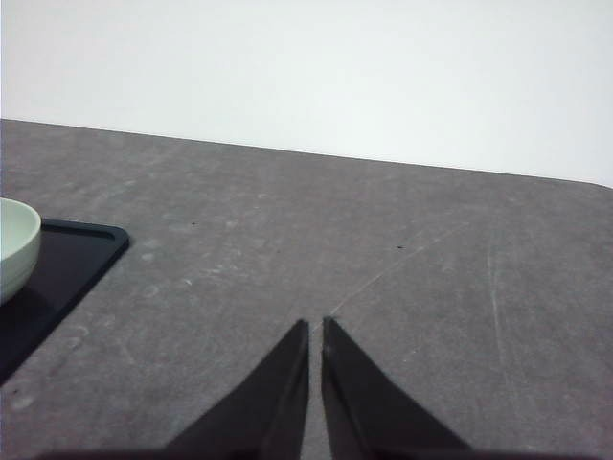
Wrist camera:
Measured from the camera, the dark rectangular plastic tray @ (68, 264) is 38.0 centimetres away.
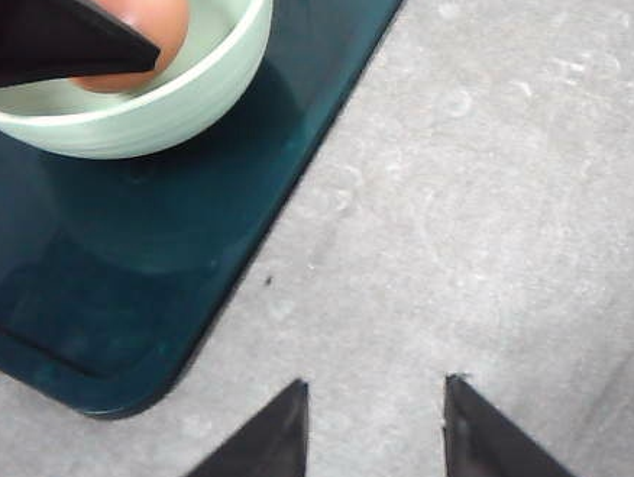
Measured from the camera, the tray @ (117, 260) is 26.7 centimetres away.
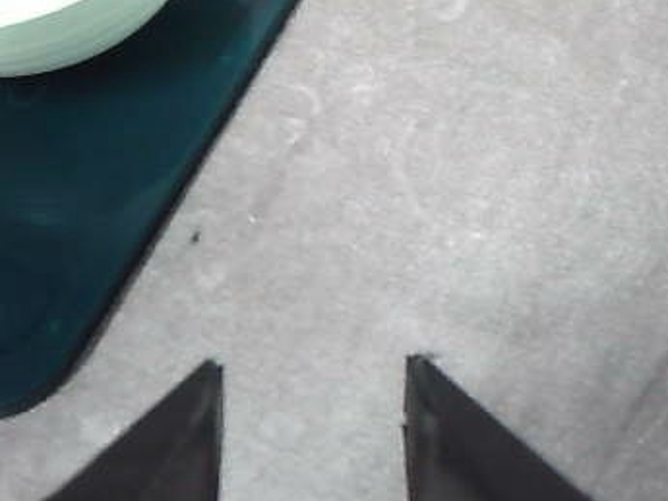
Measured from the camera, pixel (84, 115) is 27.2 centimetres away.
